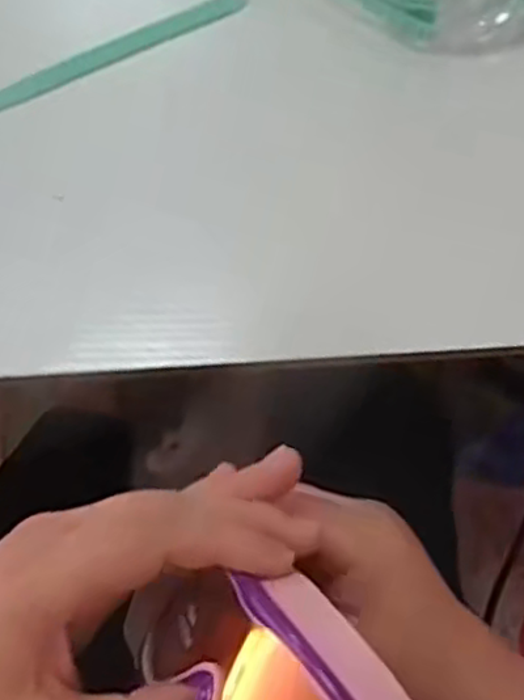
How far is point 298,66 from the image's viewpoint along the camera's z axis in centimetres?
90.6

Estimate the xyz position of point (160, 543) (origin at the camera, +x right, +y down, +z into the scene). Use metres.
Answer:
(-0.031, 0.059, 0.256)

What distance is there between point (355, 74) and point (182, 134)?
0.704 feet

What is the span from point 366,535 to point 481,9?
283mm

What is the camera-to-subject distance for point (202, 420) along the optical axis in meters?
1.14

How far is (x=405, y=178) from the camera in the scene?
96.3 centimetres

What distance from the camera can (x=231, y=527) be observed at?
0.26m

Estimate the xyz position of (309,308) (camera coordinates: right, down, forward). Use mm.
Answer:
(65, -56, 1056)

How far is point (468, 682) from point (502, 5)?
0.33 metres

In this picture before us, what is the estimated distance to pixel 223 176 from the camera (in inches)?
37.54

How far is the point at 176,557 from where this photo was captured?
25.6cm

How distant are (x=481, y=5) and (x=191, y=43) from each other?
0.49 meters

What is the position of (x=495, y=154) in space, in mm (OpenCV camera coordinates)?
(280, -234, 933)

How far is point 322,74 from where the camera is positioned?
3.011ft

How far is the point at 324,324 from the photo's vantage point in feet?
3.49

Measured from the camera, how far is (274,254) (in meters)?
1.04
